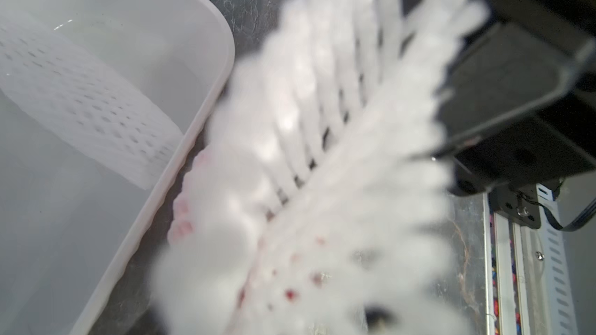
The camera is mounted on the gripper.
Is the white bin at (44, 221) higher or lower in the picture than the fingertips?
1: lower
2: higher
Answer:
2
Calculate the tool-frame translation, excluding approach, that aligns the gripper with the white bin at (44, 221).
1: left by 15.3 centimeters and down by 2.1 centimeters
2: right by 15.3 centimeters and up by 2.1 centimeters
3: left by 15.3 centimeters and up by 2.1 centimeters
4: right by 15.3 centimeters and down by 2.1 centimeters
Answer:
1
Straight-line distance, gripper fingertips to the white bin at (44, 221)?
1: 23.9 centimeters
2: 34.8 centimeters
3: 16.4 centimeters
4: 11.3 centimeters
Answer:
3
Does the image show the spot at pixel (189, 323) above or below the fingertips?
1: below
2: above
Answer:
1
